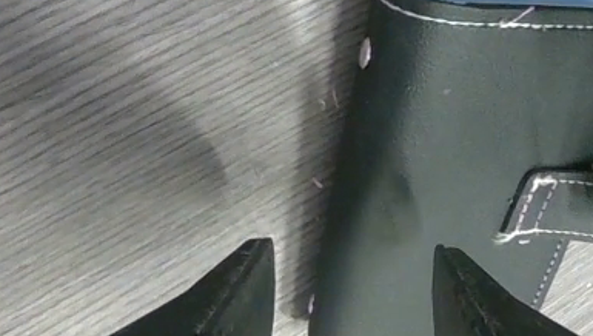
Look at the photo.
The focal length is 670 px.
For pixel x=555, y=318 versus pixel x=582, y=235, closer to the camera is pixel x=582, y=235.
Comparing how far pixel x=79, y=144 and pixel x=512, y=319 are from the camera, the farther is pixel x=79, y=144.
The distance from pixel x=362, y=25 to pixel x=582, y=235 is 9 cm.
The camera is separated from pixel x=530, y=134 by 15 cm.
